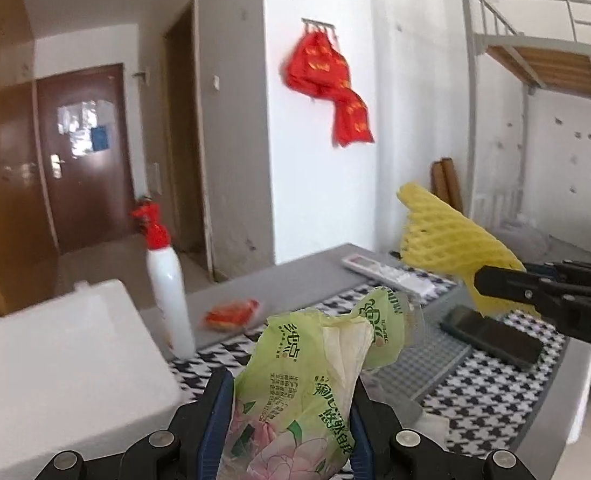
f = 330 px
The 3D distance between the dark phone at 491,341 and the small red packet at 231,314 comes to 0.375 meters.
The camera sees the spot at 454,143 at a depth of 2.318 meters.
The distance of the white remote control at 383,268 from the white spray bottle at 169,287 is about 0.393 meters.
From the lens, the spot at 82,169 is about 3.038 meters away.
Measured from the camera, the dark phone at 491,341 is 0.388 meters away.
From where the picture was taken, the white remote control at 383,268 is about 0.604 meters away.
